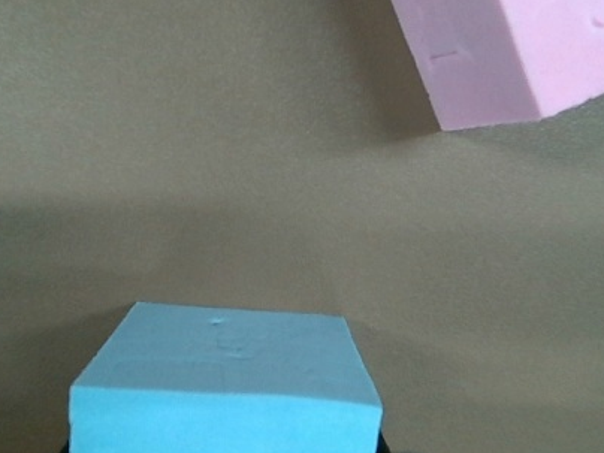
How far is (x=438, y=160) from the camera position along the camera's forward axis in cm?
16.6

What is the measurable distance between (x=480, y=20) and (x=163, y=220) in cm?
9.8

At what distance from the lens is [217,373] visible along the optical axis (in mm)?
120

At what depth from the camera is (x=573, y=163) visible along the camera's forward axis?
169mm

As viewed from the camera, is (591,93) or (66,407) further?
(66,407)

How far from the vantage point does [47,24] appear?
6.06 inches

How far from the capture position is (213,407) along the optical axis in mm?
110

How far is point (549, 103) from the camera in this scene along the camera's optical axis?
0.351ft

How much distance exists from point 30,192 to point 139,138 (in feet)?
0.115

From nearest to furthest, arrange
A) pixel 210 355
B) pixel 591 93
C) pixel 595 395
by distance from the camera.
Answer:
pixel 591 93, pixel 210 355, pixel 595 395

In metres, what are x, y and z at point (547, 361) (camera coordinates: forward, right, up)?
(0.175, 0.072, -0.040)

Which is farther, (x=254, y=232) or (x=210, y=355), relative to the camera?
(x=254, y=232)

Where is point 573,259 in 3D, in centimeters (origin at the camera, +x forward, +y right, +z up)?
(17.2, 7.9, -0.9)

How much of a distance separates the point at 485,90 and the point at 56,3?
0.115 meters

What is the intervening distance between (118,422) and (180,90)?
9.0cm

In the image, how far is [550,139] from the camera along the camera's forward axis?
168 mm

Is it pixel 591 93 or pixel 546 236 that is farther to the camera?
pixel 546 236

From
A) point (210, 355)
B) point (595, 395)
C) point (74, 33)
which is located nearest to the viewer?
point (210, 355)

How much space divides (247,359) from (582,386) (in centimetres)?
10.8

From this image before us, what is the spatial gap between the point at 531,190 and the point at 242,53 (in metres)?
0.091

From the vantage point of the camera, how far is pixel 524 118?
4.47 inches

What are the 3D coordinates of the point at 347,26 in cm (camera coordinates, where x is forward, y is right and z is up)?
(15.8, 1.2, 5.5)

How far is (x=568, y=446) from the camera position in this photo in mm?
179
